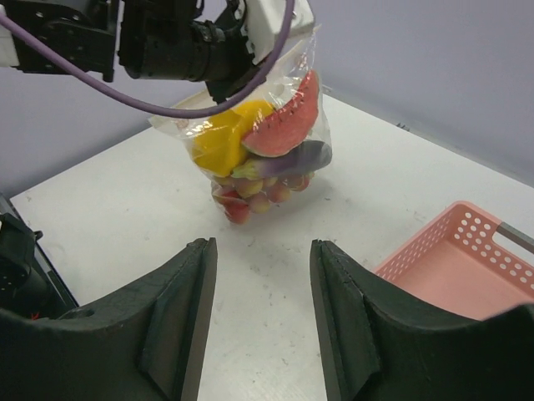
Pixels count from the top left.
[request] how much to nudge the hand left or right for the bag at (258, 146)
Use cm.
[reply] Left by 1.2 centimeters.
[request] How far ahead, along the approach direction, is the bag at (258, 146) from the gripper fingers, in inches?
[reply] Approximately 11.8 inches.
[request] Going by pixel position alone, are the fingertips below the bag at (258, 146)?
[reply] Yes.
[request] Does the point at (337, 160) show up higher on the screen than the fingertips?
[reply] Yes.
